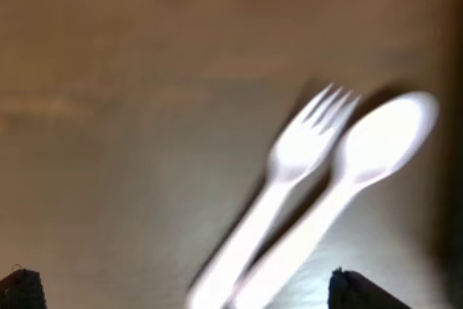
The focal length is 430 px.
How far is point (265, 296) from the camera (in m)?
0.263
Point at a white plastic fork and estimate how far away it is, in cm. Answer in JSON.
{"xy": [277, 186], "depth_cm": 24.8}
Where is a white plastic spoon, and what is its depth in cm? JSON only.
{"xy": [350, 186], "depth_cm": 23.9}
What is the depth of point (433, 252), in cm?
24.6
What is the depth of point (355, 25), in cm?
22.4
